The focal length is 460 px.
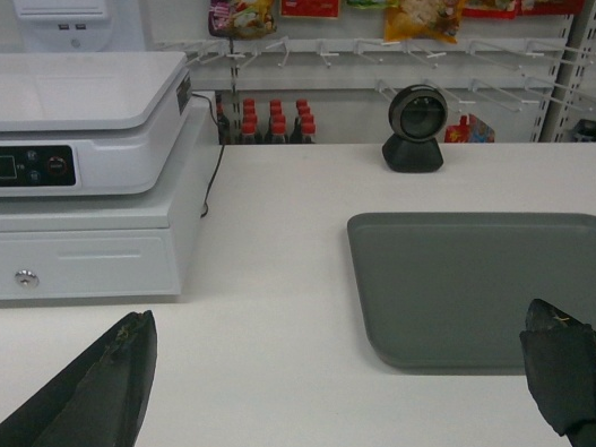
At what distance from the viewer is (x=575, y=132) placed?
1.298 m

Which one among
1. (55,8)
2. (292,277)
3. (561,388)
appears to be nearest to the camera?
(561,388)

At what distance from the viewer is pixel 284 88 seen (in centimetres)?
121.5

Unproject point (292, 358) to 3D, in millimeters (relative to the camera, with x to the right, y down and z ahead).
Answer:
(-5, 120, 407)

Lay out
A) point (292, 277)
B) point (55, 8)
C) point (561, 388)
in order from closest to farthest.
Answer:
point (561, 388) < point (292, 277) < point (55, 8)

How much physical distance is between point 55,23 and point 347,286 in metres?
0.540

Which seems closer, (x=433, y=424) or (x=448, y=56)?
(x=433, y=424)

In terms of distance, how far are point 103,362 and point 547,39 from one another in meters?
1.395

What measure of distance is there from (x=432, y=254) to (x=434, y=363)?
173 mm

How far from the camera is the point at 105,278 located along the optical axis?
441 mm

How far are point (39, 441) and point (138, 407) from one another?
0.031 meters

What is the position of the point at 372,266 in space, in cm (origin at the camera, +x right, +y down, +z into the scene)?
(8.4, 4.8, 51.8)

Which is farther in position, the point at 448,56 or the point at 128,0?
the point at 448,56

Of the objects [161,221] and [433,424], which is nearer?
[433,424]

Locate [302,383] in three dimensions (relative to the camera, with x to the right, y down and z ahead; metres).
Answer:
(0.004, 0.134, 0.384)

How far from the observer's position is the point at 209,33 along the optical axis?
1136mm

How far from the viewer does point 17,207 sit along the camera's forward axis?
1.355 feet

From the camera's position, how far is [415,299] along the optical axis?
1.543 ft

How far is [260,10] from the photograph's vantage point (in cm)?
106.4

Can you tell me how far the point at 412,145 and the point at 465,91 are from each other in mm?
627

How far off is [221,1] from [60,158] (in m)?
0.835

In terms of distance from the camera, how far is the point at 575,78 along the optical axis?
124.3 centimetres

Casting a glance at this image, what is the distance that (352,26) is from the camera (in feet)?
3.761
